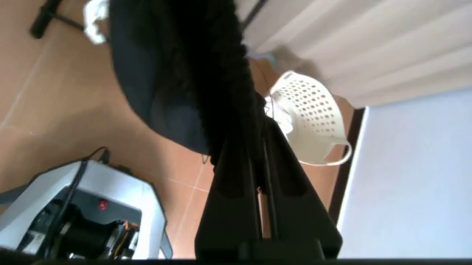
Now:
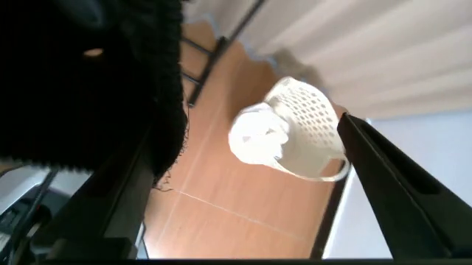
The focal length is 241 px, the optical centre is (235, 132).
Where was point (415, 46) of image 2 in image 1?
[404, 33]
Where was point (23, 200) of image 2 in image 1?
[54, 201]
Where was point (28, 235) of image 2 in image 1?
[61, 233]
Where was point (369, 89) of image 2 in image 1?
[365, 77]
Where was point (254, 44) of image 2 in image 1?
[254, 43]
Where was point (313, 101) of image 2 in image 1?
[314, 93]
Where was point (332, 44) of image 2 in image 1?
[328, 37]
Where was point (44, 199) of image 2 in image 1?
[74, 199]
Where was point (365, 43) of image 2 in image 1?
[358, 35]
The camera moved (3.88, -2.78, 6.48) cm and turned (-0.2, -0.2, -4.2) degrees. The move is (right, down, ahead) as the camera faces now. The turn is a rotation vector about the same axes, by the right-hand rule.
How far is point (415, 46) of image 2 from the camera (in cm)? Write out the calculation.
In image 1: (404, 33)
Lens distortion: small
Without the rotation = (404, 33) rotated by (0.2, 0.2, 4.2) degrees = (412, 44)
Disparity in x = 412 - 415 = -3 px, too small to triangulate
Depth by eye ≈ 80.1 cm
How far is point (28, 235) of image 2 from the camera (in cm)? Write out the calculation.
In image 1: (61, 233)
Lens distortion: small
Without the rotation = (61, 233) rotated by (0.2, 0.2, 4.2) degrees = (56, 219)
Disparity in x = 56 - 28 = 28 px
Pixels from centre = 56 - 235 = -179 px
Depth = (focal length · move right - pixels from centre · move ahead) / disparity = (241 · 3.88 - (-179) · 6.48) / 28 = (935.08 - (-1159.92)) / 28 = 2095 / 28 = 74.8 cm
